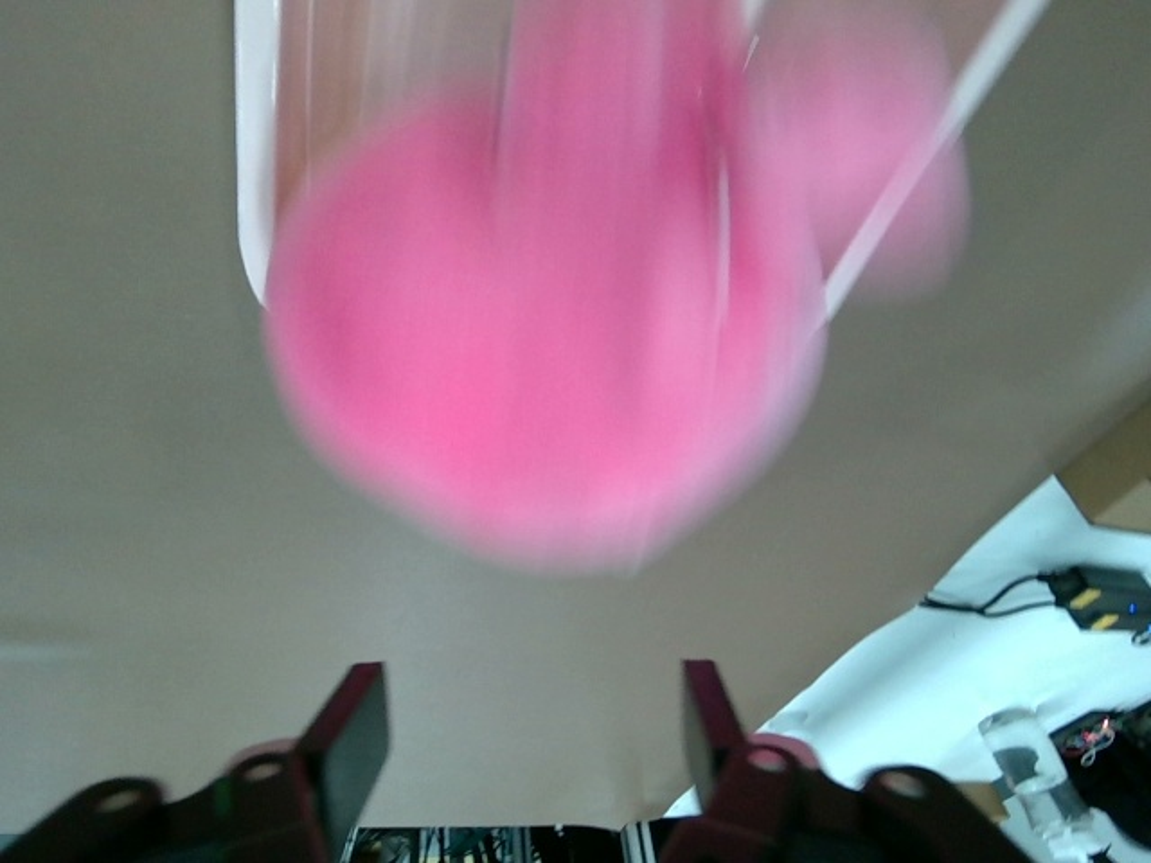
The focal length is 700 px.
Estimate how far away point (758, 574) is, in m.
0.712
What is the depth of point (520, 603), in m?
0.696
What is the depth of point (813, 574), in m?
0.724
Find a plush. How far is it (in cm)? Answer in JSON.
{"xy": [545, 315], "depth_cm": 28.4}
